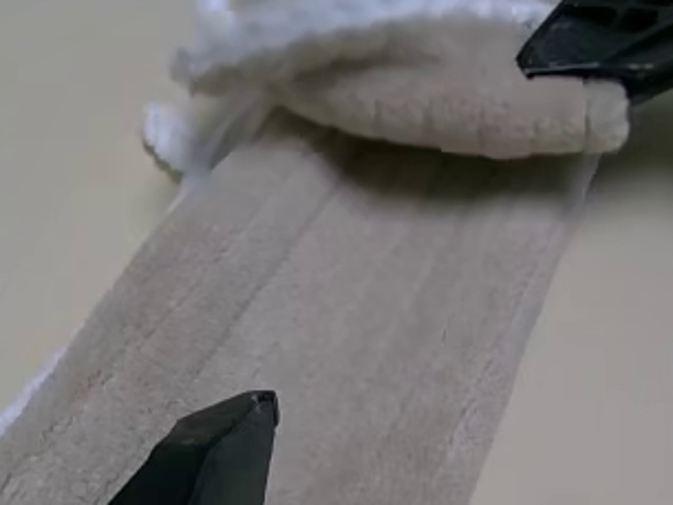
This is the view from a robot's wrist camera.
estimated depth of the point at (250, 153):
10.7 inches
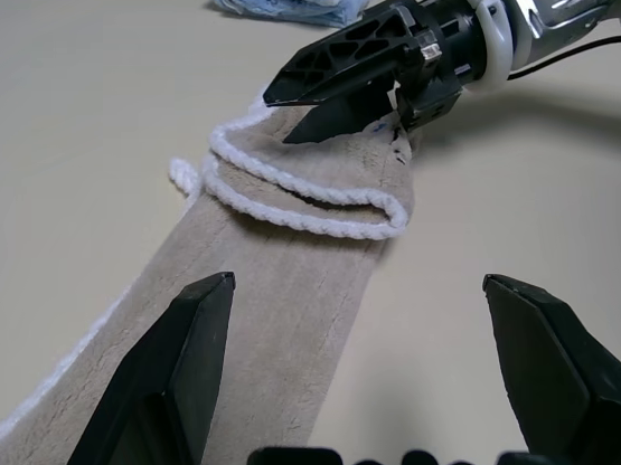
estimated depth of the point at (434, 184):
11.1 inches
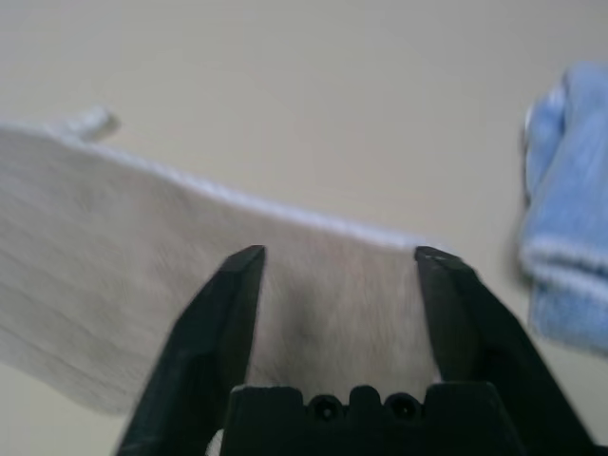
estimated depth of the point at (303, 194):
7.6 inches
